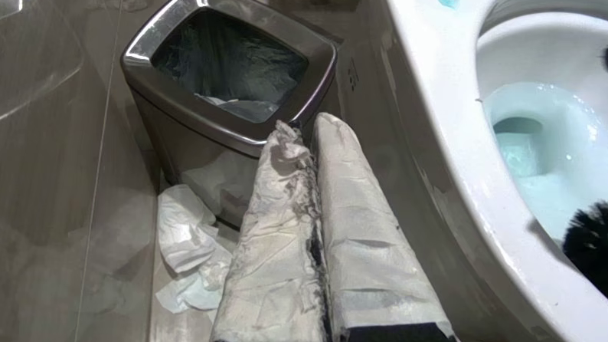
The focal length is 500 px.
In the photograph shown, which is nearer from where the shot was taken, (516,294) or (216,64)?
(516,294)

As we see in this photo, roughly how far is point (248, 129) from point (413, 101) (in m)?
0.198

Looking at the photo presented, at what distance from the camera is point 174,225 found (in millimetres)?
813

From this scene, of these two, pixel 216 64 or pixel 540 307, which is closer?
pixel 540 307

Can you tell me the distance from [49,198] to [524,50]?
1.675ft

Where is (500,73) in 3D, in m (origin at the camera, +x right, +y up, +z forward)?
(0.217, 0.108, 0.565)

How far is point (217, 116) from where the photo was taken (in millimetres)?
570

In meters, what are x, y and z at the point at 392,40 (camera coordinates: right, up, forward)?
(0.084, 0.126, 0.482)

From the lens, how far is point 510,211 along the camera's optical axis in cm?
38.1

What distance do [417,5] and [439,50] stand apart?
0.186 feet

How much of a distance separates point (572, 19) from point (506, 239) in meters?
0.311

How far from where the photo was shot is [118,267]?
61.1 cm

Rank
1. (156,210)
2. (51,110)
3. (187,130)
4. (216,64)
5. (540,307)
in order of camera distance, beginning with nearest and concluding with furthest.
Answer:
1. (540,307)
2. (51,110)
3. (187,130)
4. (216,64)
5. (156,210)

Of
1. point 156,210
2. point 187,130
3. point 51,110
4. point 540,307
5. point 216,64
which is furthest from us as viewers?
point 156,210

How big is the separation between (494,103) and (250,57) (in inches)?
12.60

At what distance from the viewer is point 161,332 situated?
739 mm

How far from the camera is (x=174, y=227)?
0.811 meters

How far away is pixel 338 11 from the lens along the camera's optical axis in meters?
1.083

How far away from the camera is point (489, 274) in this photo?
389 millimetres

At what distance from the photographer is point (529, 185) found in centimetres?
60.1

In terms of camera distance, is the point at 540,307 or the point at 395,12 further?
the point at 395,12

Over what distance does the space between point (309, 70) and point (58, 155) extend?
315 millimetres

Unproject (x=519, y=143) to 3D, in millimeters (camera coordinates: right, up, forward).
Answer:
(268, 36, 640)
